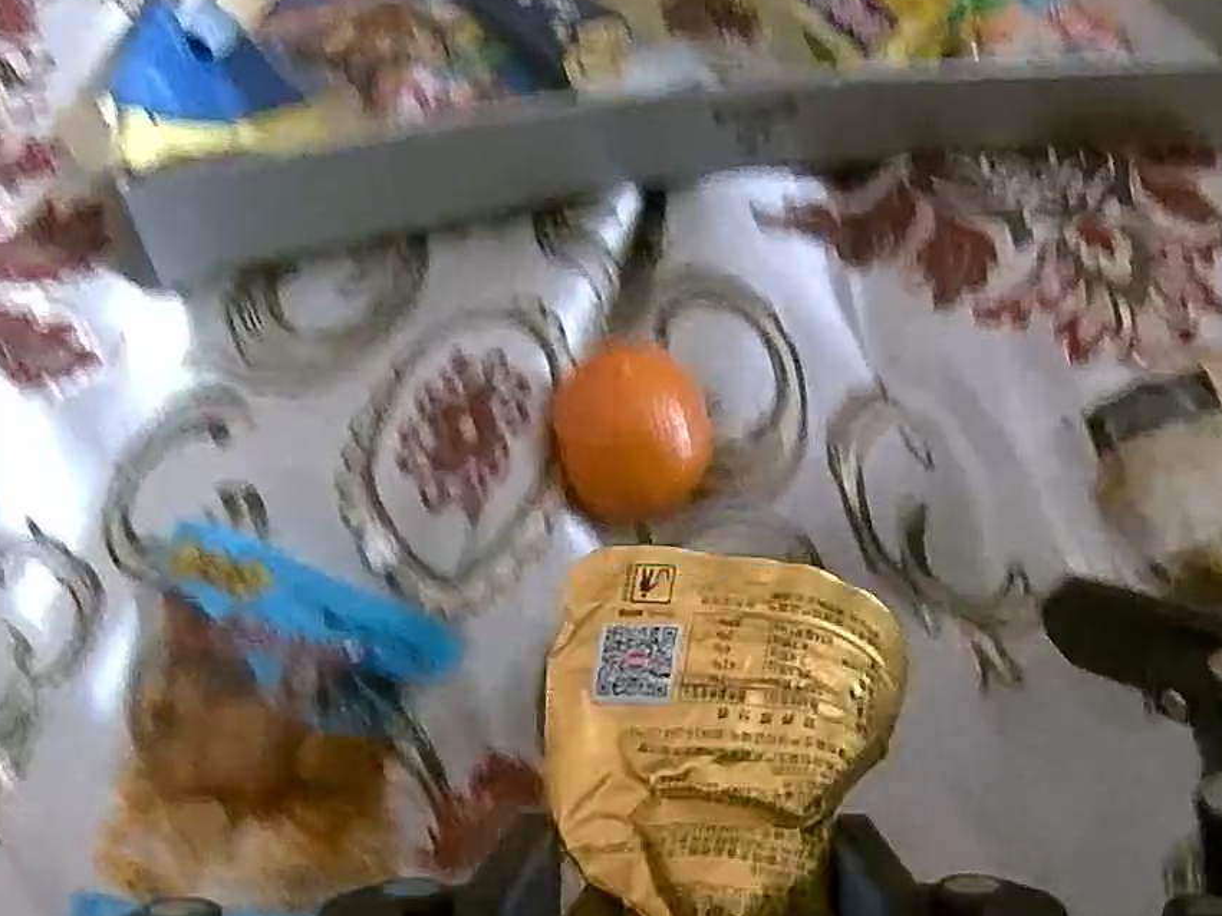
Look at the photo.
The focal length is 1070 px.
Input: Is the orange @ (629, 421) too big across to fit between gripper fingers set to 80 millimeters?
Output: no
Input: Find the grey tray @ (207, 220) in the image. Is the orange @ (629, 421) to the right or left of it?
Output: right
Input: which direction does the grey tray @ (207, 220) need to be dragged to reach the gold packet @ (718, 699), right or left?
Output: right
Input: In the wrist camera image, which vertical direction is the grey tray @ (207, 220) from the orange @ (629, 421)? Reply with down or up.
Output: up
